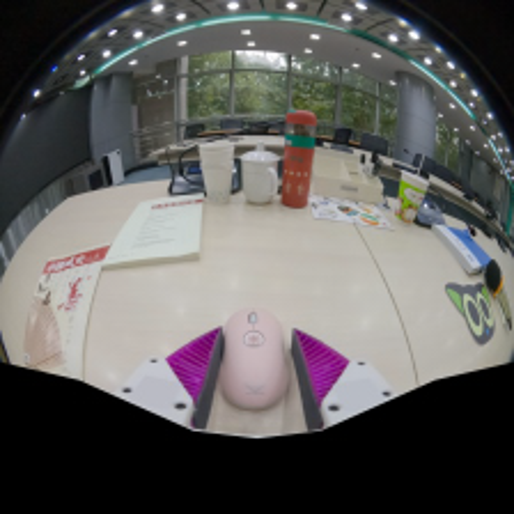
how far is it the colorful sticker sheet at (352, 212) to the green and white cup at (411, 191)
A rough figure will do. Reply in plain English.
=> Measured in 3D, the distance from the colorful sticker sheet at (352, 212) to the green and white cup at (411, 191) is 176 mm.
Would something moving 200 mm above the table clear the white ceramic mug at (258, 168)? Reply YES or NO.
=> YES
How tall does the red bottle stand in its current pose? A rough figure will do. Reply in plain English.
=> As it sits, the red bottle is 208 mm tall.
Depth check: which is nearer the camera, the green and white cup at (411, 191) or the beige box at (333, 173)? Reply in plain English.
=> For the green and white cup at (411, 191) versus the beige box at (333, 173), closer to the camera is the green and white cup.
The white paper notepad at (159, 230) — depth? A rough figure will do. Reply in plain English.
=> The white paper notepad at (159, 230) appears at a camera distance of 342 mm.
